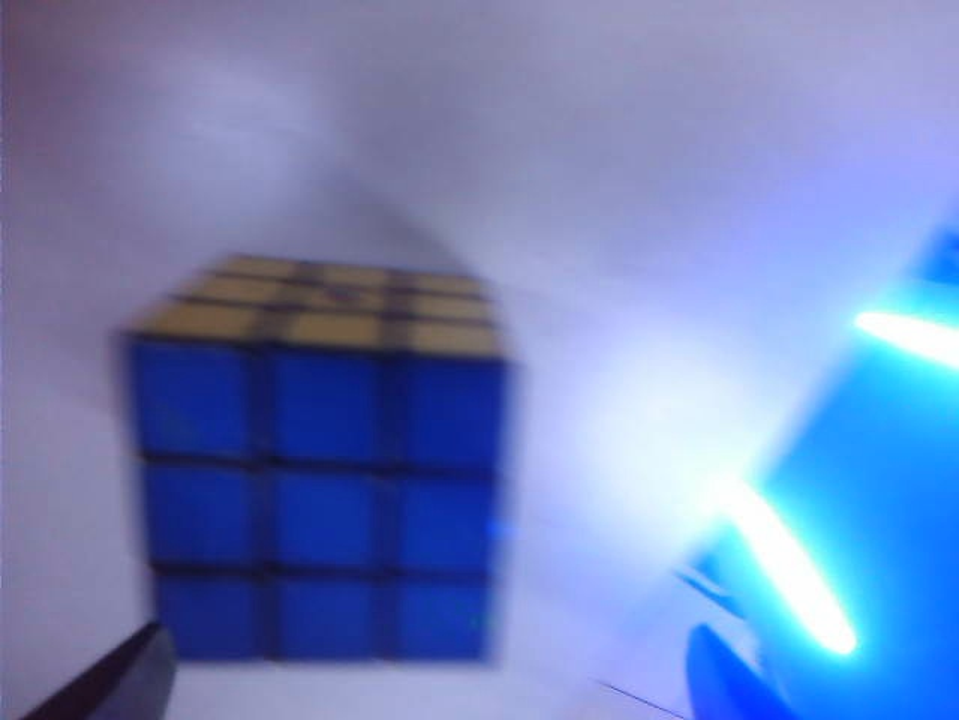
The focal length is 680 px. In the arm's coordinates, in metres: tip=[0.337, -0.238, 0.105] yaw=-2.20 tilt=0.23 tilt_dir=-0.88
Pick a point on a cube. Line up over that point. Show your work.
Cube: at (318, 404)
Spot straight below the gripper: (430, 556)
Gap right in the picture ≈ -0.017 m
Gap up in the picture ≈ 0.027 m
Picture right, in the arm's axes = (cos(yaw), sin(yaw)) = (cos(-2.20), sin(-2.20)) = (-0.589, -0.808)
Picture up, in the arm's axes = (-sin(yaw), cos(yaw)) = (0.808, -0.589)
Move = gap right * picture right + gap up * picture up = -0.017 * (-0.589, -0.808) + 0.027 * (0.808, -0.589) = (0.032, -0.002) m
Goal = tip + move = (0.337, -0.238) + (0.032, -0.002) = (0.369, -0.240) m
Distance to move = sqrt(0.032^2 + (-0.002)^2) = 0.032 m
Lined up to begin with (within 0.02 m)? 0.032 >= 0.02, so no
